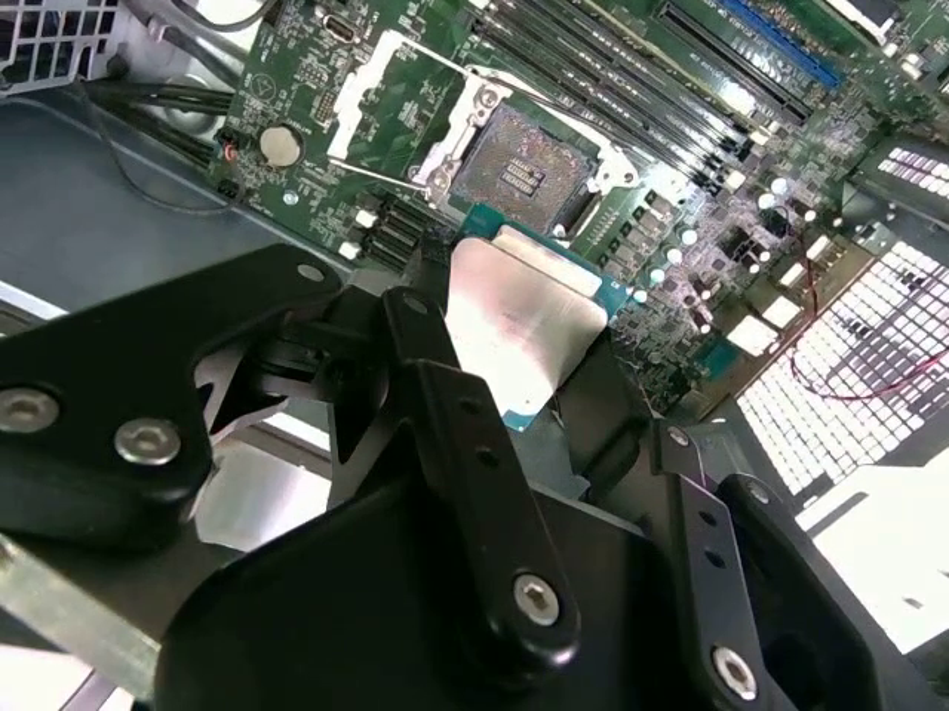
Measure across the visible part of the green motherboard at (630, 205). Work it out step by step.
Physical span ≈ 31.2 cm
Edge pixels: (251, 205), (840, 205)
Span in the image = 840 − 251 = 589 px
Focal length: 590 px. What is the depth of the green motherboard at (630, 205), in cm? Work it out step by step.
Distance from the camera = focal length × physical span / span in the image = 590 × 31.2 / 589 = 31.3 cm
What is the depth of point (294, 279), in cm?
10.1
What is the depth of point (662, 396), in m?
0.37
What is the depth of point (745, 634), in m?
0.07
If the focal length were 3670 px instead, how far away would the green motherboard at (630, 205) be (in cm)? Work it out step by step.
Distance from the camera = focal length × physical span / span in the image = 3670 × 31.2 / 589 = 194.4 cm
